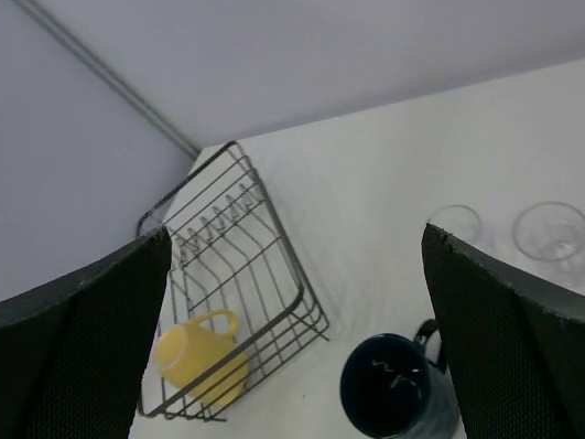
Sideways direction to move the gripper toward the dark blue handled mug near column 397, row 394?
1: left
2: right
2
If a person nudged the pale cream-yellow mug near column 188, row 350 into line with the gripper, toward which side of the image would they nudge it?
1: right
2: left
1
